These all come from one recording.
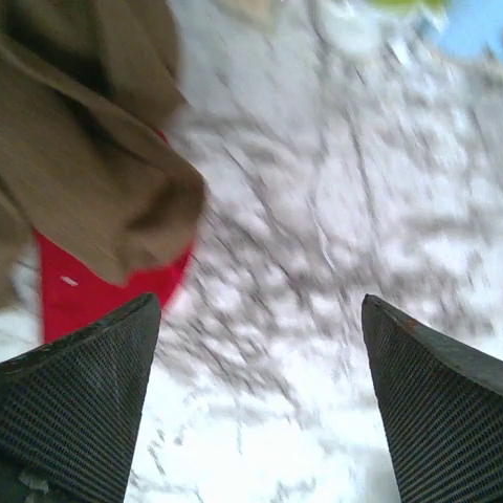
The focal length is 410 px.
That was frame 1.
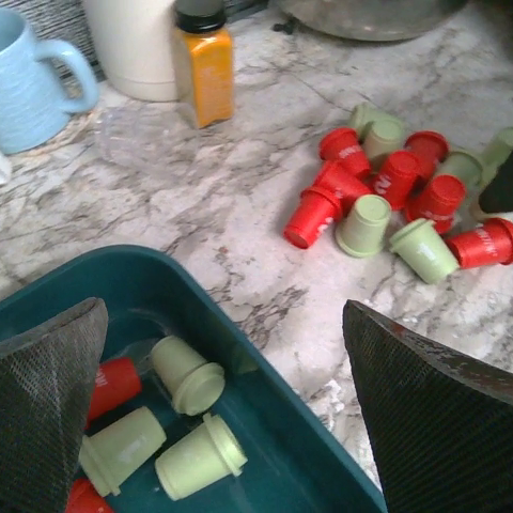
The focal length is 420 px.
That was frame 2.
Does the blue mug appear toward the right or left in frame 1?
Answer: right
